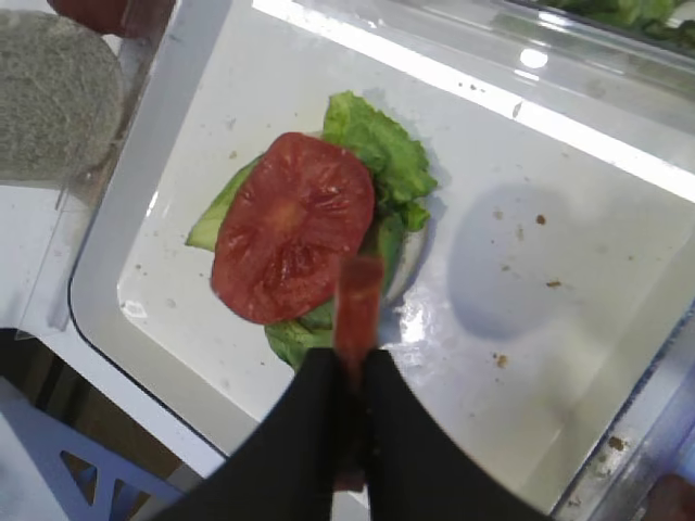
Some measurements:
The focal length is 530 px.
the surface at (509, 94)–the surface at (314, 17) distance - 10.1 cm.
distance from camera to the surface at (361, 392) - 10.1 cm.
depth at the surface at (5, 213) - 34.2 cm.
